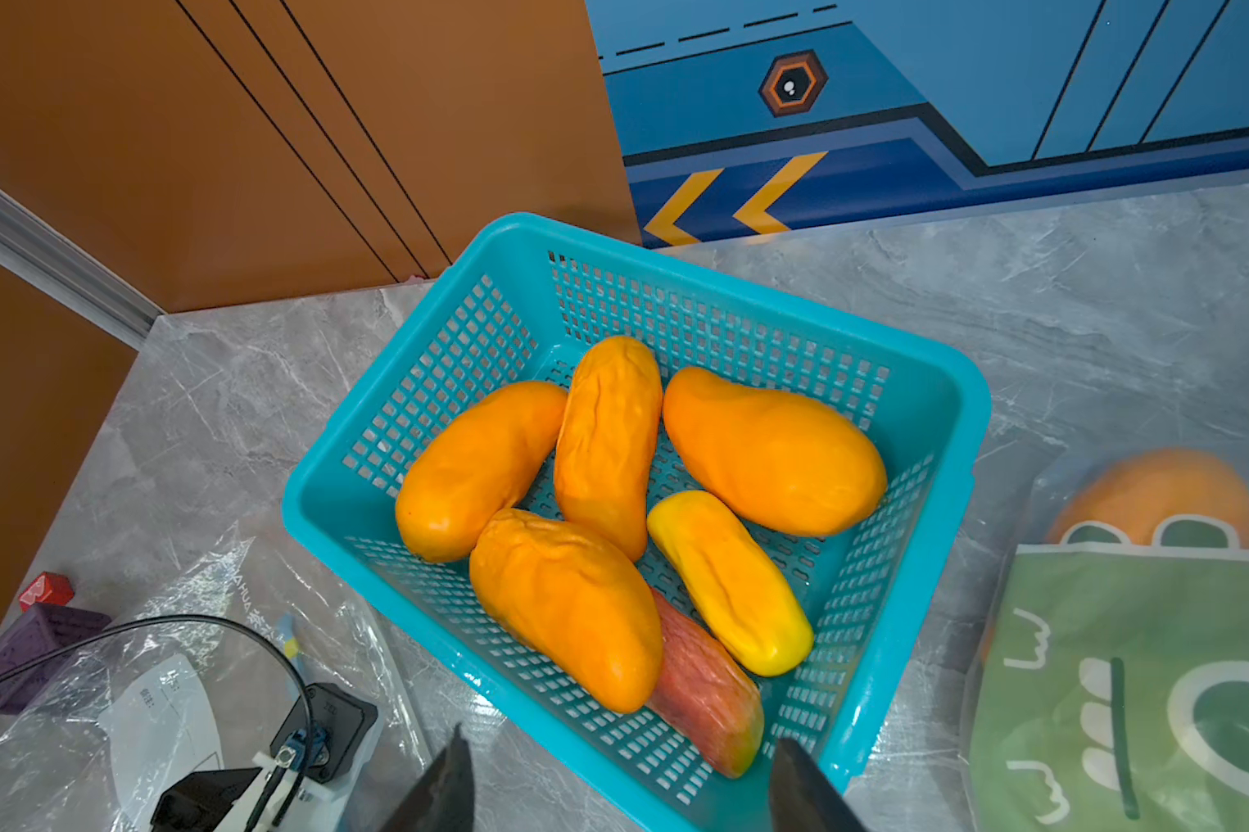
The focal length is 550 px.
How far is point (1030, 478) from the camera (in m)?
0.36
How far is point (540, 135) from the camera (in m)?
0.45
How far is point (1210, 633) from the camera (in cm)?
21.7
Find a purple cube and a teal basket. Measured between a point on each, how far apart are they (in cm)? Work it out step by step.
Purple cube: pixel (52, 626), depth: about 42.6 cm
Teal basket: pixel (543, 289), depth: about 44.0 cm
Difference across the image: about 45.2 cm
Depth difference = 44.0 - 42.6 = 1.4 cm
Straight-line distance = sqrt(difference across the image^2 + depth difference^2) = sqrt(45.2^2 + 1.4^2) = 45.2 cm
